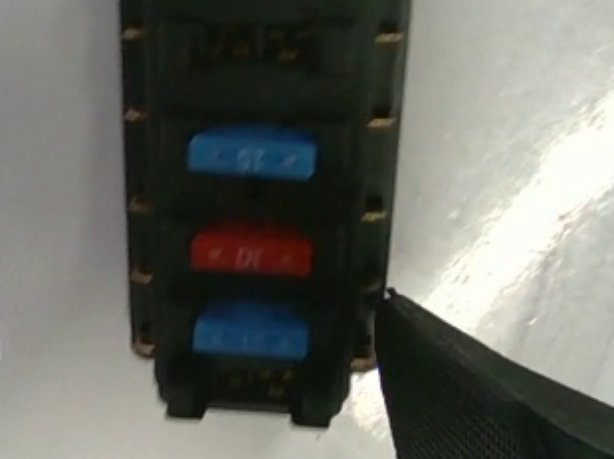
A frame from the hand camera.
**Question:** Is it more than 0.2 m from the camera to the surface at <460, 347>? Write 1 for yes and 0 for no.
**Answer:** 0

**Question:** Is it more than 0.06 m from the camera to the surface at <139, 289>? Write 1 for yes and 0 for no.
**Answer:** 1

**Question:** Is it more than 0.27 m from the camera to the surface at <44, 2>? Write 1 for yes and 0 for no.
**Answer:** 0

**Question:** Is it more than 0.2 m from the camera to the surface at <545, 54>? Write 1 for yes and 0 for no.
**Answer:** 0

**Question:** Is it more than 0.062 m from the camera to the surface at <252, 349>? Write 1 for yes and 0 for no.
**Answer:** 1

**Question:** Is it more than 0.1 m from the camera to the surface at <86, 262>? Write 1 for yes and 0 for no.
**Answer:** 1

